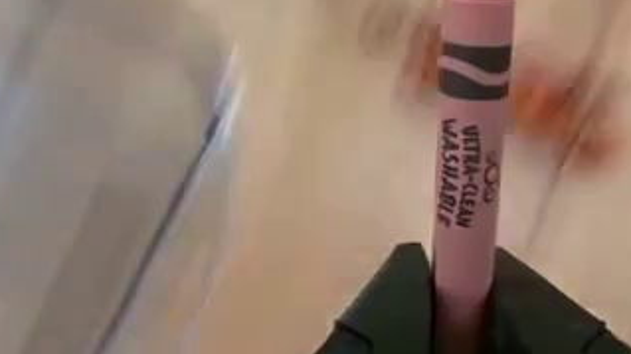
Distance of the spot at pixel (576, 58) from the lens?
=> I'd estimate 10.2 in.
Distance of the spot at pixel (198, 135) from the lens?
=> I'd estimate 10.1 in.
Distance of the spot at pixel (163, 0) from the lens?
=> I'd estimate 10.3 in.
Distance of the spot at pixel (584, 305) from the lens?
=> I'd estimate 9.8 in.
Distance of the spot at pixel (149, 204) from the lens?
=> I'd estimate 10.0 in.
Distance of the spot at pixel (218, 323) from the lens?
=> I'd estimate 9.8 in.
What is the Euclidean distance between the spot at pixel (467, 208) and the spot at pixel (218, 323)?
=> Just about 7.3 in.
